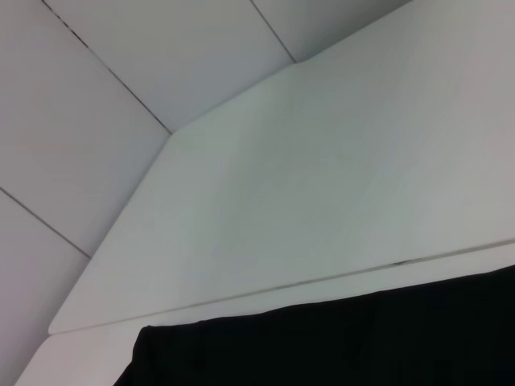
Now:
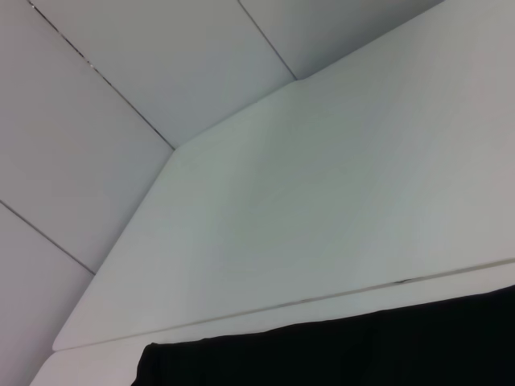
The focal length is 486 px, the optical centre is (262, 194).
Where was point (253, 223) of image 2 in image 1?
[250, 206]
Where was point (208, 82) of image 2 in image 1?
[205, 65]
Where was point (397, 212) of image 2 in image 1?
[397, 193]
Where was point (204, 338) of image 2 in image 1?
[201, 321]
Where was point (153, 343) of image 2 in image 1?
[149, 326]
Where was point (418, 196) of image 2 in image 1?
[419, 177]
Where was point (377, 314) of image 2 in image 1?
[376, 294]
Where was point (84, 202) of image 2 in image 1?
[80, 185]
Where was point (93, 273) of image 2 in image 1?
[89, 256]
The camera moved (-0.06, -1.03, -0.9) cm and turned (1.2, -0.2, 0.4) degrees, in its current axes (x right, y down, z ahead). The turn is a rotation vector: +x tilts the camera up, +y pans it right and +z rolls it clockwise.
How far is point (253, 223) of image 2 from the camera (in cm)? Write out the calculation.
Same point in image 1: (250, 206)
Lens distortion: small
Without the rotation = (250, 206) rotated by (-1.2, 0.2, -0.4) degrees = (252, 216)
Disparity in y = 216 - 223 = -7 px, too small to triangulate
Estimated depth ≈ 71.9 cm
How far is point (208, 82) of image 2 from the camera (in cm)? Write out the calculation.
Same point in image 1: (205, 65)
Lens distortion: small
Without the rotation = (205, 65) rotated by (-1.2, 0.2, -0.4) degrees = (206, 76)
Disparity in y = 76 - 82 = -6 px, too small to triangulate
Estimated depth ≈ 108.1 cm
